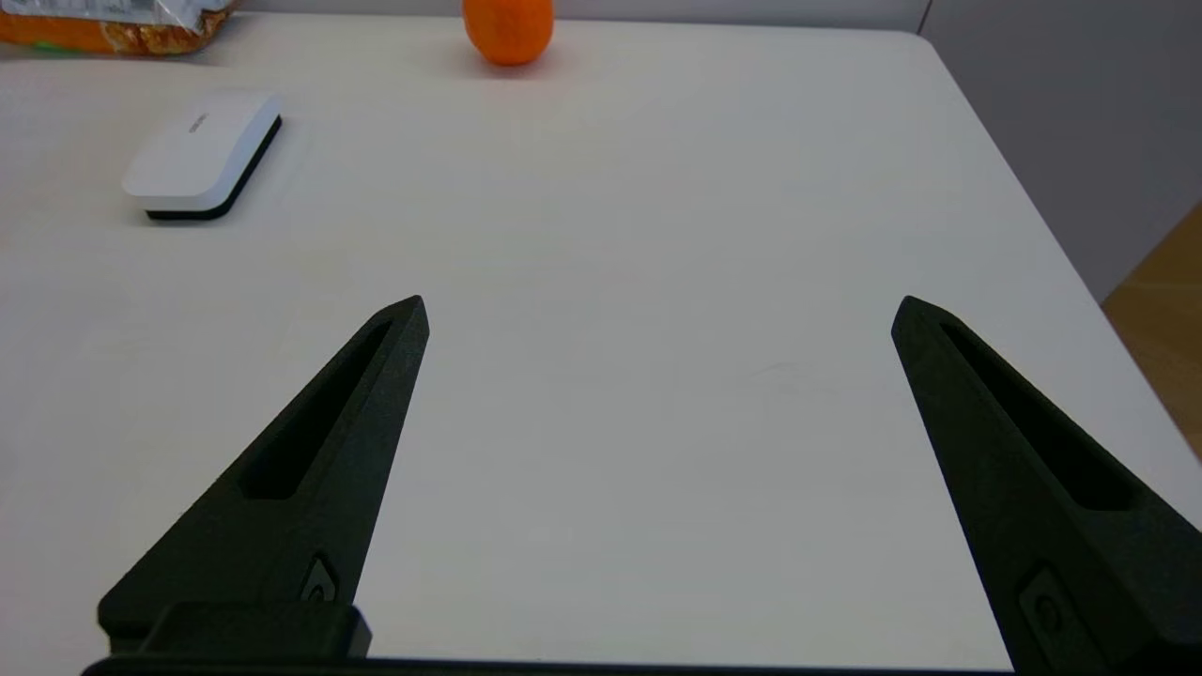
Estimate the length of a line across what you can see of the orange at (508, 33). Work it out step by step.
Physical size ~ 7.6 cm
Endpoints: (467, 33), (552, 33)
Size in the image = 552 - 467 = 85 px
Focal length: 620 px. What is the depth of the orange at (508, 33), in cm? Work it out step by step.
Depth = focal length * physical size / size in the image = 620 * 7.6 / 85 = 55.4 cm
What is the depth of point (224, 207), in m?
0.42
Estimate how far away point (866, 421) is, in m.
0.31
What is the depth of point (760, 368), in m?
0.34
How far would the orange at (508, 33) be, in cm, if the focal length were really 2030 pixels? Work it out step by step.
Depth = focal length * physical size / size in the image = 2030 * 7.6 / 85 = 181.5 cm
